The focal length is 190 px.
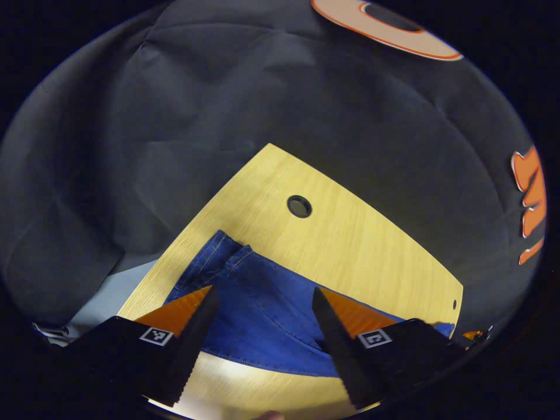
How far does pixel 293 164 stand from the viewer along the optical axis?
1.533 feet

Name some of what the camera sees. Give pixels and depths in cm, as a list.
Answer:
- wooden table (360, 251): 38.8 cm
- blue jeans (255, 315): 22.7 cm

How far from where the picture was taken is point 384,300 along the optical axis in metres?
0.333

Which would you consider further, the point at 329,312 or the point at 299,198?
the point at 299,198

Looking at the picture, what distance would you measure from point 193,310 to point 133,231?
736 mm

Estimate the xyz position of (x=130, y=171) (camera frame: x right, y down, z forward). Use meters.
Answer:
(-0.443, -0.136, 0.415)

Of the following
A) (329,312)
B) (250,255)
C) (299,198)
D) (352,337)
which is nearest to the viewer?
(352,337)

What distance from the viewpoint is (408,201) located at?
426mm

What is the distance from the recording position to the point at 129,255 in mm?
673

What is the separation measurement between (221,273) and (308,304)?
0.504ft

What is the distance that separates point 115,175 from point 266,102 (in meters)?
0.494

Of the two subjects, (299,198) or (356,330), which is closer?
(356,330)

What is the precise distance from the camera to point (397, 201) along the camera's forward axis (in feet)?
1.472

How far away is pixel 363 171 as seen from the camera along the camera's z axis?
1.421 feet

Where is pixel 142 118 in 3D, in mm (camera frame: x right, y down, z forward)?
(-340, -269, 321)

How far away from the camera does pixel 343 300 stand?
0.383ft

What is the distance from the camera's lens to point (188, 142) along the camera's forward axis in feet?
1.409

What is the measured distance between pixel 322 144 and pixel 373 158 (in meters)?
0.128
